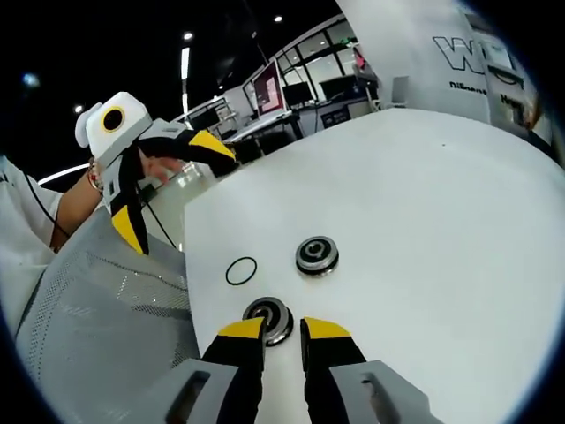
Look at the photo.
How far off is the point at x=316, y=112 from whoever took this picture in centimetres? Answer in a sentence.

The depth of the point at x=316, y=112 is 183.6 cm.

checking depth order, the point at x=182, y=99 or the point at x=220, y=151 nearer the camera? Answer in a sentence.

Between the point at x=182, y=99 and the point at x=220, y=151, the lens is nearest to the point at x=220, y=151.

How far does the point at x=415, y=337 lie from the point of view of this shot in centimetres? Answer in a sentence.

The point at x=415, y=337 sits 9.6 cm from the camera.

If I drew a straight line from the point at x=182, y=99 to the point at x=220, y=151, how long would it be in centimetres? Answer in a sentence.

The vector from the point at x=182, y=99 to the point at x=220, y=151 has a length of 522.0 cm.

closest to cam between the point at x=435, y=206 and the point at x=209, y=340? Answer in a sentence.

Of the point at x=435, y=206 and the point at x=209, y=340, the one in front from the camera's view is the point at x=209, y=340.

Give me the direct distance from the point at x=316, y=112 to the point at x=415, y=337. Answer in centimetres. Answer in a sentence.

In the real scene, the point at x=316, y=112 and the point at x=415, y=337 are separated by 224.6 cm, point to point.

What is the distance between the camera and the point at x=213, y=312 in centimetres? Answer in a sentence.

The point at x=213, y=312 appears at a camera distance of 18.4 cm.

